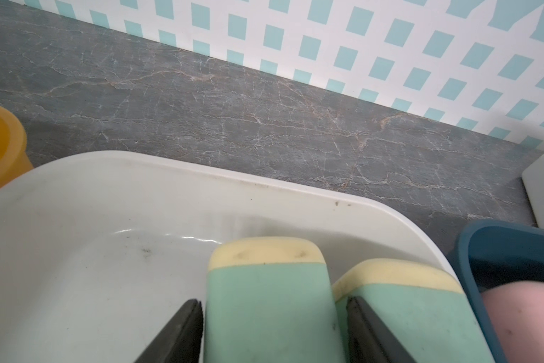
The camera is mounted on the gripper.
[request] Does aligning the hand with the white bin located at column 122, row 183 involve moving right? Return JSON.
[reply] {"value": false}
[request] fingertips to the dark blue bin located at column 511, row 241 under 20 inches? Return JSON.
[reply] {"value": true}
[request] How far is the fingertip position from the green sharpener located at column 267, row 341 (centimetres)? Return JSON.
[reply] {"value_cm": 1.4}
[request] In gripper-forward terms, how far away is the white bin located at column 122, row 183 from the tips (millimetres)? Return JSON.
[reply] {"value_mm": 72}
